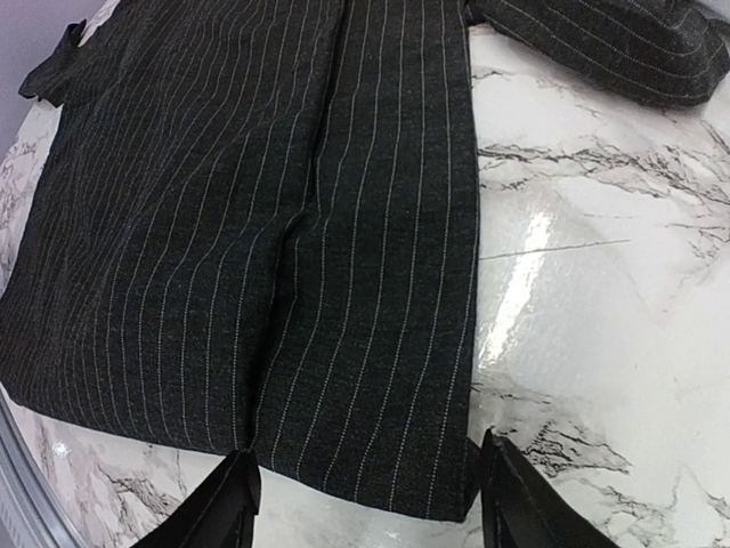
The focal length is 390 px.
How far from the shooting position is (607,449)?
0.110 metres

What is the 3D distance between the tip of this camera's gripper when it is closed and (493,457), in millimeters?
34

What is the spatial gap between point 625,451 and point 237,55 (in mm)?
302

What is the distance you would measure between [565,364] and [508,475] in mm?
67

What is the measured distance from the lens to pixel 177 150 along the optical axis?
0.206 meters

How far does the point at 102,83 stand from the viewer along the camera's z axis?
31.7cm

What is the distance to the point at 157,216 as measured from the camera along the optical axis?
6.62 inches

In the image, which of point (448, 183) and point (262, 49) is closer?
point (448, 183)

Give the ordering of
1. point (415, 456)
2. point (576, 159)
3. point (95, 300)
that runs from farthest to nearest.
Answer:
point (95, 300) > point (576, 159) > point (415, 456)

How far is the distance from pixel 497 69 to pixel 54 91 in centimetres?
50.3

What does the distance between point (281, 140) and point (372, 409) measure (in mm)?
125

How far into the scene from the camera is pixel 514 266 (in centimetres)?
14.2

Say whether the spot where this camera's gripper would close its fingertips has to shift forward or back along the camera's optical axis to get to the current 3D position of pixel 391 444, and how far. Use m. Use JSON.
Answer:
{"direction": "forward", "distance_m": 0.033}

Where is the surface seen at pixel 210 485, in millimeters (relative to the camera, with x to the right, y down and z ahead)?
(-32, 47, 73)

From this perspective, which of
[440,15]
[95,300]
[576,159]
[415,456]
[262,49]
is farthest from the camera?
[262,49]

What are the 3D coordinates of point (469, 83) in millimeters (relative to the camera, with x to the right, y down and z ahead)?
(55, -90, 169)

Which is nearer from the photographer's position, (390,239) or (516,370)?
(516,370)

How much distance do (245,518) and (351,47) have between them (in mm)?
225

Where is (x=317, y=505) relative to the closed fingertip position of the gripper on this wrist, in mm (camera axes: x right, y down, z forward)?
(-17, 44, 47)

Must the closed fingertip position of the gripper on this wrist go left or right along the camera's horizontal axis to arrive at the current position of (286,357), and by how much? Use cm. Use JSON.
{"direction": "left", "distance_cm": 2.8}

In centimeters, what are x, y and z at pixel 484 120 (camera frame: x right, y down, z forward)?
(5.9, -6.9, 16.4)

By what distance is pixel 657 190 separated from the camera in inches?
5.00

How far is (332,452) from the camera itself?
0.130 m

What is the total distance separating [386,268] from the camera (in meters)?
0.151

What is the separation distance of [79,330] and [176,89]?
0.584 feet

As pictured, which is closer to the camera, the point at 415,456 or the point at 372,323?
the point at 415,456

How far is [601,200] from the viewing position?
0.445 ft
